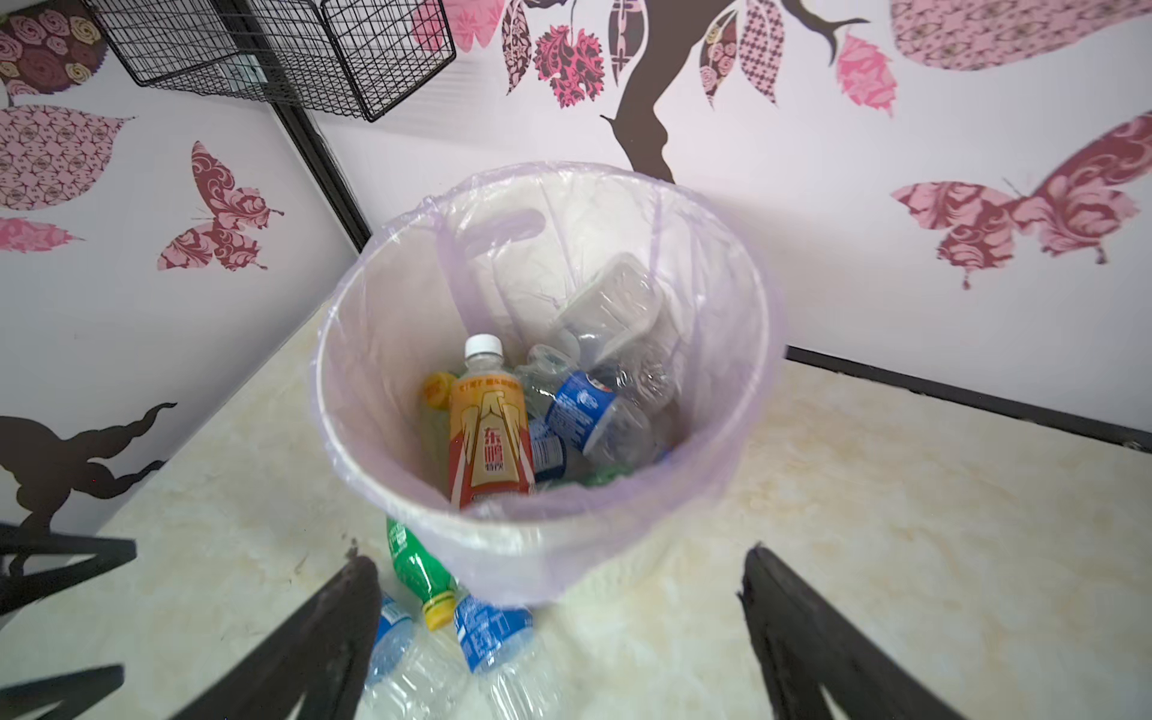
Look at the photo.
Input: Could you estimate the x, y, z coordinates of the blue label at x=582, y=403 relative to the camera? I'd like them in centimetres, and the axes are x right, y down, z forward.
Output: (1.9, 4.7, 33.3)
